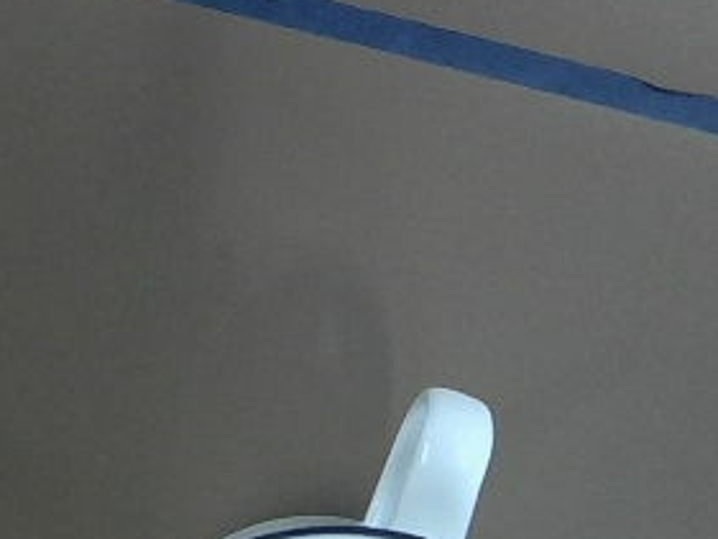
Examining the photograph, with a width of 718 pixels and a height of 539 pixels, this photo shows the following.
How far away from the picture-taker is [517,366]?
309 millimetres

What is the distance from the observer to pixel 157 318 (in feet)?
0.99

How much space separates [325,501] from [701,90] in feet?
0.48

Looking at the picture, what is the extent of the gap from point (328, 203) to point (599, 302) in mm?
75

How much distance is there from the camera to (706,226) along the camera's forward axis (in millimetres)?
317

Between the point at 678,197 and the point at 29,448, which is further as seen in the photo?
the point at 678,197

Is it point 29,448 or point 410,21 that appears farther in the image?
point 410,21

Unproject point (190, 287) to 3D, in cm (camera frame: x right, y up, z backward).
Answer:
(-4.4, -0.5, -30.5)

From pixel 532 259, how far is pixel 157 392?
103 mm

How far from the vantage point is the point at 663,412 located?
0.31 metres

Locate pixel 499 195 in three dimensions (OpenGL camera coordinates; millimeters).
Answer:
(36, 19, -314)

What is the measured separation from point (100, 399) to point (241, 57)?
96 mm

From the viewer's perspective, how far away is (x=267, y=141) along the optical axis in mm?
311

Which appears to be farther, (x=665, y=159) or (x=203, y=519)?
(x=665, y=159)

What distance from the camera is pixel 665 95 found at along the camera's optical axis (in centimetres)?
32.0

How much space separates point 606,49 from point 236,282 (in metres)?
0.12

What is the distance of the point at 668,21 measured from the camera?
323 millimetres

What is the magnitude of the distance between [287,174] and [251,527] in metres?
0.09

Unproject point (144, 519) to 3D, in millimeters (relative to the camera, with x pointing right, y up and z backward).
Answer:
(-55, -64, -297)

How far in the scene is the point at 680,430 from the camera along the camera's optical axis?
31.1 cm

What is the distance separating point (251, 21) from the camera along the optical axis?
1.030ft
